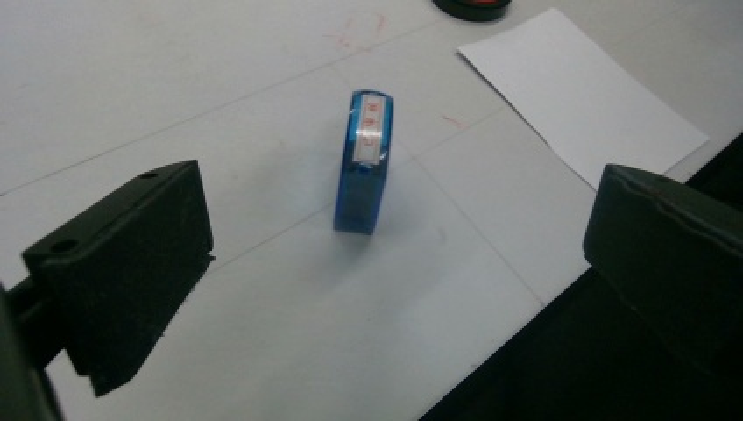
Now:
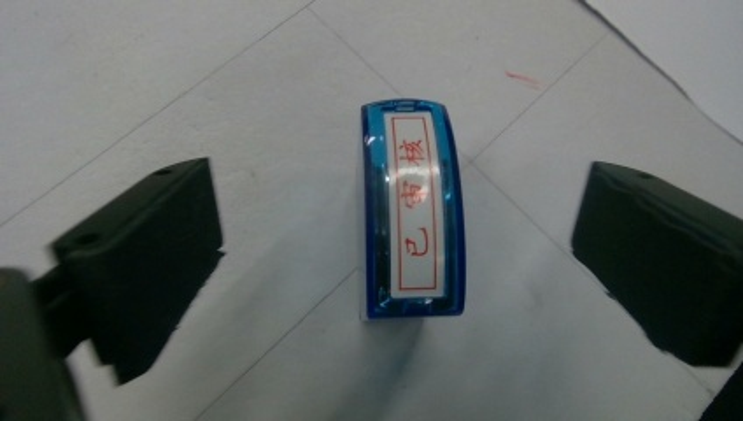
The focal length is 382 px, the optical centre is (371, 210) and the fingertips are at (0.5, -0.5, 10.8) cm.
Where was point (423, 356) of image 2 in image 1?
[368, 256]
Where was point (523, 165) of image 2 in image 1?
[445, 165]
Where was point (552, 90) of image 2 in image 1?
[469, 129]
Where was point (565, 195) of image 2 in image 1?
[469, 185]
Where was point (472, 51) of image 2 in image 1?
[424, 102]
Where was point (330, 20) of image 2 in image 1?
[343, 73]
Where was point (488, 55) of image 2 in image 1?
[433, 105]
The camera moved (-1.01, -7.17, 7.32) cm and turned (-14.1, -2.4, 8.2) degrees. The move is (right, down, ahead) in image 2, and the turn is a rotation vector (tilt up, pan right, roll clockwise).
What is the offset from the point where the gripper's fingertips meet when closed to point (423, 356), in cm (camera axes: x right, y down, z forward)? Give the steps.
In image 1: (368, 256)
Lens distortion: small
Corrected for the turn = (368, 256) rotated by (14.1, 2.4, -8.2) degrees = (384, 161)
Parallax in y = 161 - 356 = -195 px
Pixels from centre = 161 - 210 = -49 px
Depth = (focal length × move down - pixels from centre × move ahead) / parallax = (382 × (-7.17) - (-49) × 7.32) / (-195) = (-2738.94 - (-358.68)) / (-195) = -2380.26 / (-195) = 12.2 cm
Right of the camera = (x - centre x) × depth / focal length = (423 - 371) × 12.2 / 382 = 1.7 cm
Down from the camera = (y - centre y) × depth / focal length = (356 - 210) × 12.2 / 382 = 4.7 cm
From the fingertips = (right, down, depth) - fingertips = (1.7, 4.7, 12.2) - (0.5, -0.5, 10.8) = (1.2, 5.2, 1.4) cm
Between the fingers? no
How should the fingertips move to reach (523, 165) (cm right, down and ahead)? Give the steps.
In image 1: (445, 165)
Lens distortion: small
Corrected for the turn = (445, 165) rotated by (14.1, 2.4, -8.2) degrees = (452, 52)
Parallax in y = 52 - 165 = -113 px
Pixels from centre = 52 - 210 = -158 px
Depth = (focal length × move down - pixels from centre × move ahead) / parallax = (382 × (-7.17) - (-158) × 7.32) / (-113) = (-2738.94 - (-1156.56)) / (-113) = -1582.38 / (-113) = 14.0 cm
Right of the camera = (x - centre x) × depth / focal length = (523 - 371) × 14.0 / 382 = 5.6 cm
Down from the camera = (y - centre y) × depth / focal length = (165 - 210) × 14.0 / 382 = -1.6 cm
From the fingertips = (right, down, depth) - fingertips = (5.6, -1.6, 14.0) - (0.5, -0.5, 10.8) = (5.1, -1.1, 3.2) cm
Between the fingers? no
